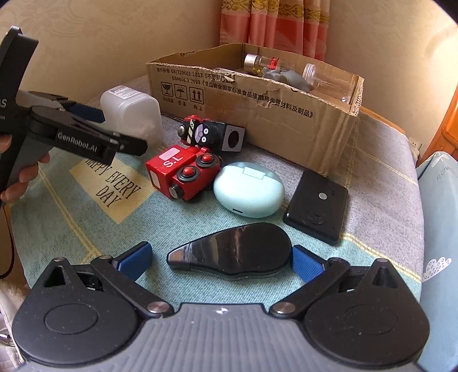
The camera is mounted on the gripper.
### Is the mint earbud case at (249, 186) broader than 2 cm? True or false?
True

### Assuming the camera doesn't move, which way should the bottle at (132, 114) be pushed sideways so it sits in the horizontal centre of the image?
Right

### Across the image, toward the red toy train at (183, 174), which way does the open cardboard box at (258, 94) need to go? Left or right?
Left

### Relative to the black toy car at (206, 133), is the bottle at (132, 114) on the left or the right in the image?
Left

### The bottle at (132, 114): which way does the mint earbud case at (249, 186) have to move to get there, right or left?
Left

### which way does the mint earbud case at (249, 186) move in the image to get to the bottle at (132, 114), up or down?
Up

